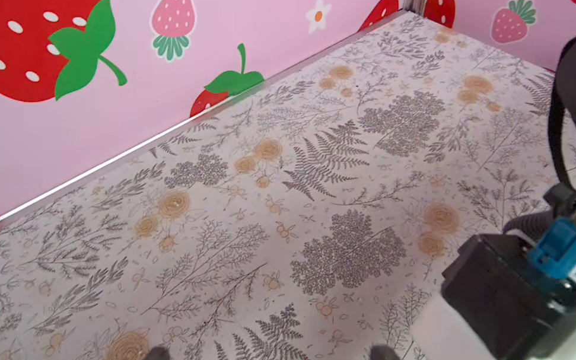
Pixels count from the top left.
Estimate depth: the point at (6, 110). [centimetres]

45.2 cm

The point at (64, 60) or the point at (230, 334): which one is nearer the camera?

the point at (230, 334)

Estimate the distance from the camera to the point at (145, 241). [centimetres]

47.0 cm

